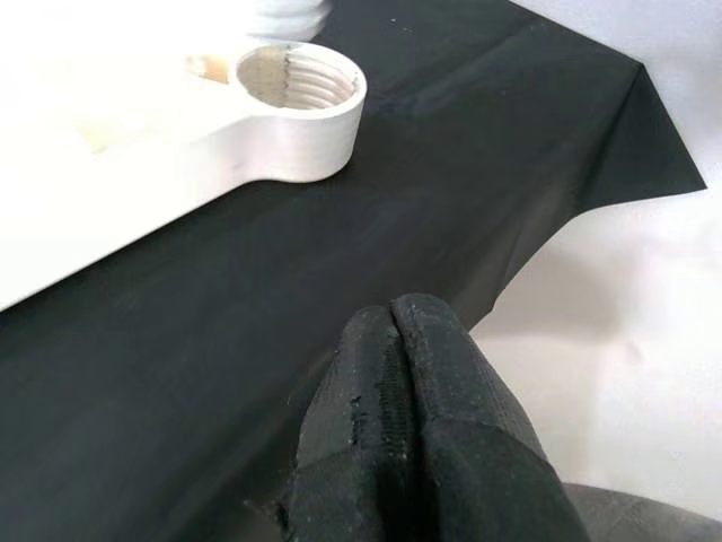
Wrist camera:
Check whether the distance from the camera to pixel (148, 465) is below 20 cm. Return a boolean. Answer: True
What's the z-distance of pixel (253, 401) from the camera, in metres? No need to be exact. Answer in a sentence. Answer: The range from the camera to pixel (253, 401) is 0.19 m.
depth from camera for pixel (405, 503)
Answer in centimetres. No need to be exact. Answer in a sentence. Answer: Pixel (405, 503) lies at roughly 6 cm from the camera.
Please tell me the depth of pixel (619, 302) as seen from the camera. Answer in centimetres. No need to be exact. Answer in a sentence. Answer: Looking through the camera, pixel (619, 302) is about 51 cm away.
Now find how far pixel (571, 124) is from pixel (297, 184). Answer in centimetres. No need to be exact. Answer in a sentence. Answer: The segment joining pixel (297, 184) and pixel (571, 124) has a length of 23 cm.
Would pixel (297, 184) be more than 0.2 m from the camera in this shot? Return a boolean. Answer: True
